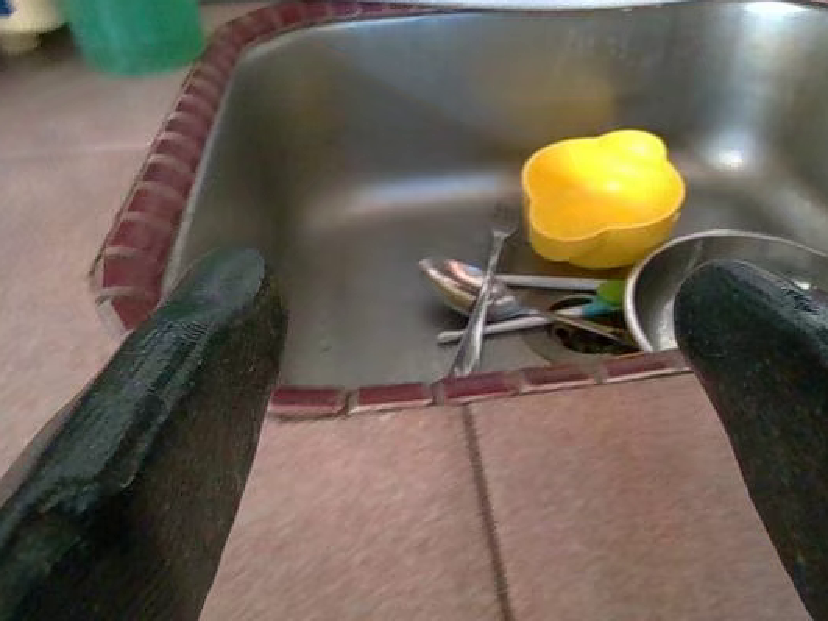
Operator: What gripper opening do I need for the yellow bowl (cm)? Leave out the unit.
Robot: 10.5
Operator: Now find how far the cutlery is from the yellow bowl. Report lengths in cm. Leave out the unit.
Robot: 10.7
